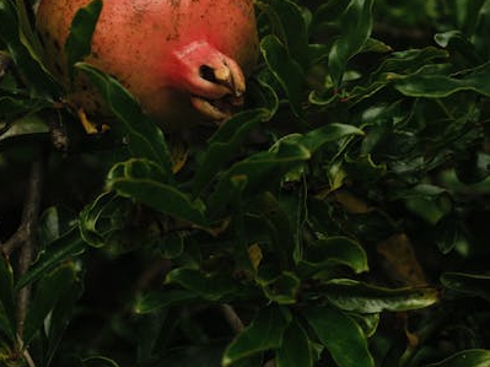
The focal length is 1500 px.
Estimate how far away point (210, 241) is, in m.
0.512
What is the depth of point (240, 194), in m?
0.480
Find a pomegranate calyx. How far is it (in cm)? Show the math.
Location: (209, 79)
Edge pixels: (183, 48), (231, 113)
Span in the image = sqrt((231 - 183)^2 + (113 - 48)^2) = 81 px
Actual span: about 2.7 cm
Depth = focal length * actual span / span in the image = 1500 * 2.7 / 81 = 50.0 cm
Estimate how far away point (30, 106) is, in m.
0.528
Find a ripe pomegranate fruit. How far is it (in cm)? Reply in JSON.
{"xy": [157, 22], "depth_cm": 50.4}
